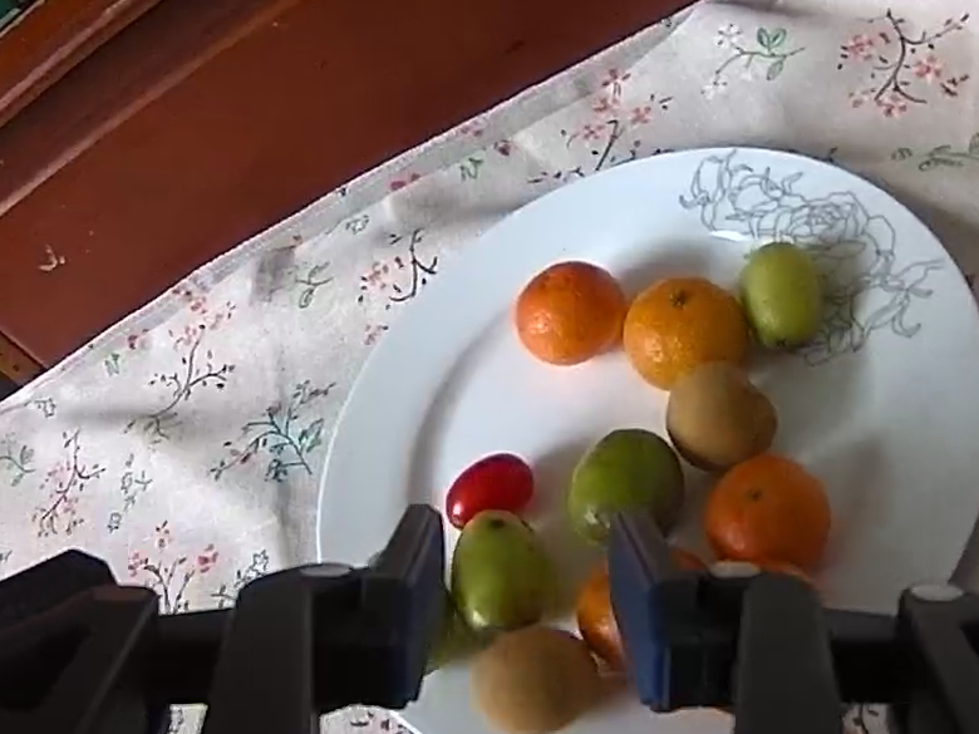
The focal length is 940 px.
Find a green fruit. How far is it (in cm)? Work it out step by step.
Pixel: (630, 471)
Edge pixels: (568, 497), (682, 472)
Span in pixels = sqrt((682 - 568)**2 + (497 - 472)**2) = 117 px
Actual span ~ 3.0 cm
Depth = focal length * actual span / span in pixels = 940 * 3.0 / 117 = 24.1 cm
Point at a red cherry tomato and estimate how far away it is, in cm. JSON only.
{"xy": [498, 482], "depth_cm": 26.0}
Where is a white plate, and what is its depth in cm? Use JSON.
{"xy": [889, 403], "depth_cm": 22.9}
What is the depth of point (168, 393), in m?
0.402
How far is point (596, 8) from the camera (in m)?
0.356
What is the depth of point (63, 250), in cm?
39.1
